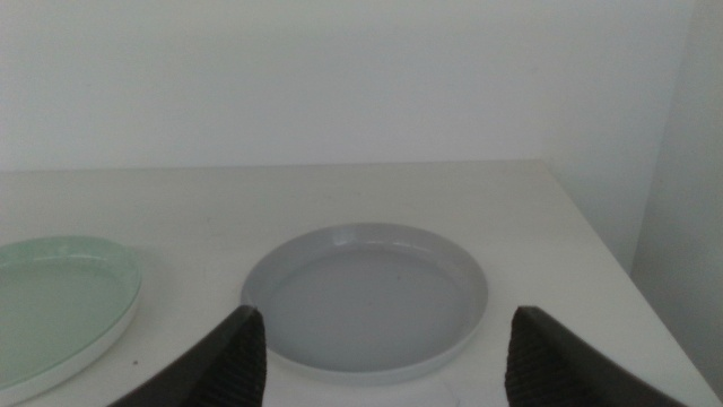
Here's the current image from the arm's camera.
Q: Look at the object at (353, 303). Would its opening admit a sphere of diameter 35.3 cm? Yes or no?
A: No
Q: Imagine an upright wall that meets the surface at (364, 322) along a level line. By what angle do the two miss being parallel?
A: 90°
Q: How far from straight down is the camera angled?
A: 64°
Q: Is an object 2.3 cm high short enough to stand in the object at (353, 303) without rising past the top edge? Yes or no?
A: No
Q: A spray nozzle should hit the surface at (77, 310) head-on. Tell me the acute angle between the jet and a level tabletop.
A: 90°
